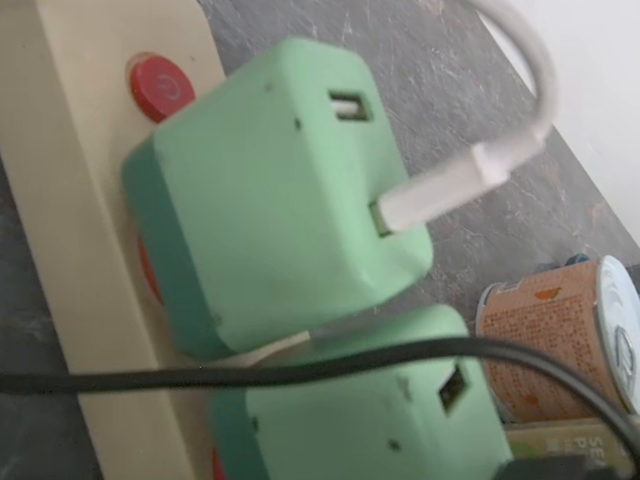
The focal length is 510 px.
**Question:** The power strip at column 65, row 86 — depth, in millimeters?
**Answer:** It's 99 mm away.

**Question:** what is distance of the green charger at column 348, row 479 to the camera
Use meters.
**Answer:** Looks like 0.077 m.

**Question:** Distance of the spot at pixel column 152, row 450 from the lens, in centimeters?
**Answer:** Looks like 10.1 cm.

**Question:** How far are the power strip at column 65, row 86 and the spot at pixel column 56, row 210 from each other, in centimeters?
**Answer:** 2.3 cm or so.

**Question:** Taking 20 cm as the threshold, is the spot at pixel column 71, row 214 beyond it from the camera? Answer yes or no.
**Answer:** No

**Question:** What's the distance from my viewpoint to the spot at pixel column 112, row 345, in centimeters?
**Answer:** It's 10.2 cm away.

